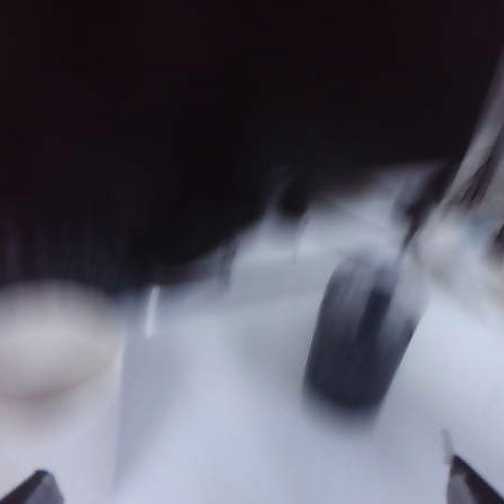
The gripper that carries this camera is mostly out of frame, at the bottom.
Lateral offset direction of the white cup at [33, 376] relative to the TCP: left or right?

left

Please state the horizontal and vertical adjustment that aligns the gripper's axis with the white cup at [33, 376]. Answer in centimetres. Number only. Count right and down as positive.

-15.4, 12.8

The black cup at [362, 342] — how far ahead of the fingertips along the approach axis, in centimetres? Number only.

22.8

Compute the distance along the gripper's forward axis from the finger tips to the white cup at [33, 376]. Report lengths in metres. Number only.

0.180

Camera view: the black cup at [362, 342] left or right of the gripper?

right

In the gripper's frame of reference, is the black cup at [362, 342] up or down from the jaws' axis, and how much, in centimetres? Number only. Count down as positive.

13.8

